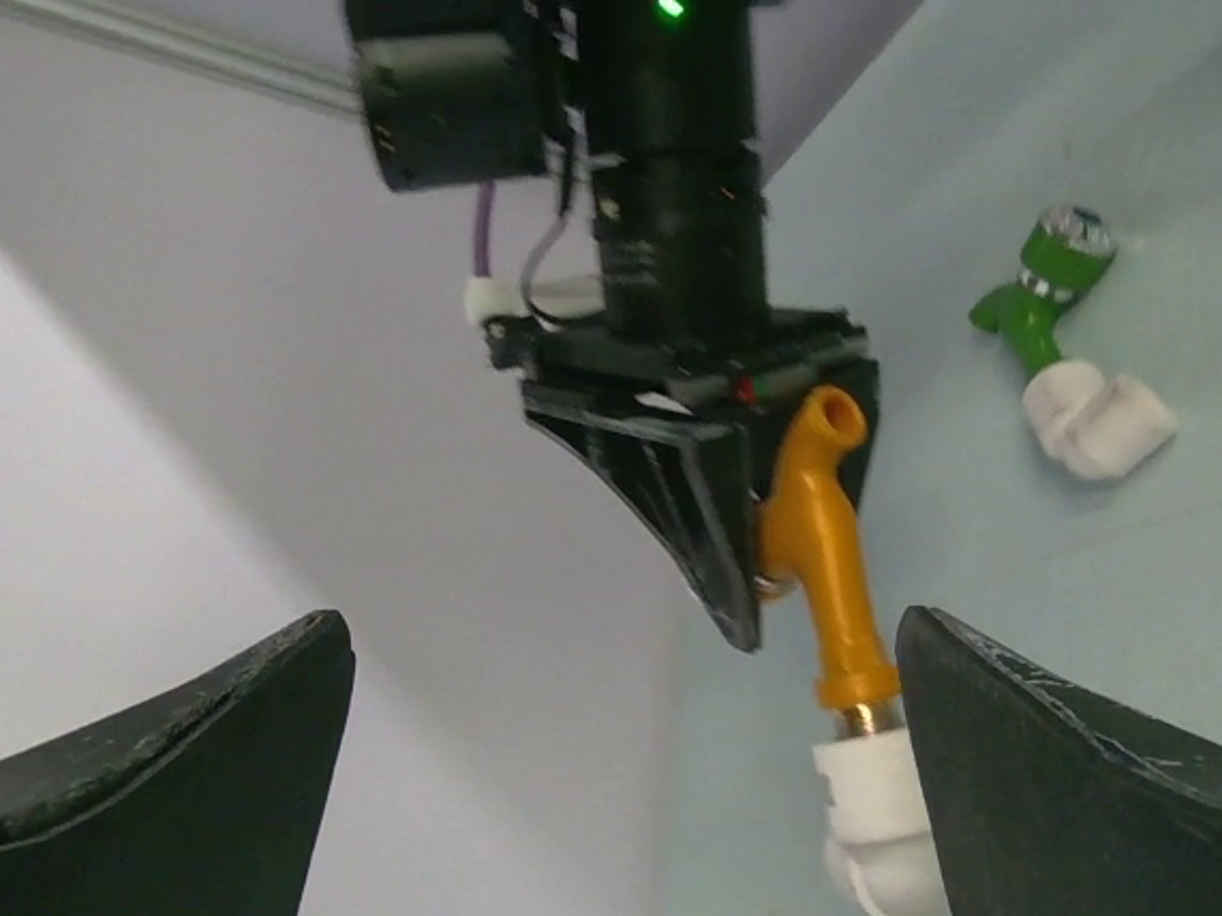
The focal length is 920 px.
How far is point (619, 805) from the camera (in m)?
0.83
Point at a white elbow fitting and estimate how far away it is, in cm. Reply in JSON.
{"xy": [882, 865], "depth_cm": 25.8}
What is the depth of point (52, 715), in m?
0.70
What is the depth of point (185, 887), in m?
0.09
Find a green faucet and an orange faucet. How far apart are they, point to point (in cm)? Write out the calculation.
Green faucet: at (1071, 247), depth ~ 42.4 cm
Orange faucet: at (805, 514), depth ~ 28.6 cm
Gap in the image plane ~ 19.3 cm
Depth gap = 42.4 - 28.6 = 13.8 cm
Straight-line distance = sqrt(gap in the image plane**2 + depth gap**2) = sqrt(19.3**2 + 13.8**2) = 23.7 cm
